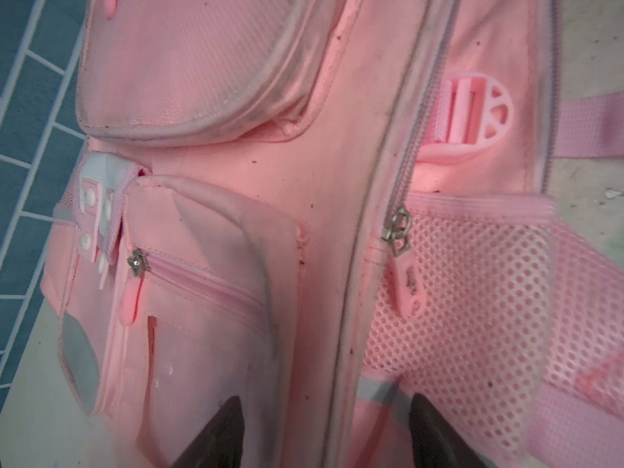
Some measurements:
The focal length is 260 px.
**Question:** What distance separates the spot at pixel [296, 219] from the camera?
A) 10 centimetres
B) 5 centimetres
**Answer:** A

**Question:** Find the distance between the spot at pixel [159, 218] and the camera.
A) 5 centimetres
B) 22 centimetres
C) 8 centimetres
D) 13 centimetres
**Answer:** D

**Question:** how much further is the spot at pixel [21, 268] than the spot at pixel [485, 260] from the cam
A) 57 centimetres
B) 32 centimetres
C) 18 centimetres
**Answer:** B

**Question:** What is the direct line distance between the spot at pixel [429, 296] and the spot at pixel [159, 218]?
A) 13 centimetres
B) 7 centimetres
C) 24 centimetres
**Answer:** A

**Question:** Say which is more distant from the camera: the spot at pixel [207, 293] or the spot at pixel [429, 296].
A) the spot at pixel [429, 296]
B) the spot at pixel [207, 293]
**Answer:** B

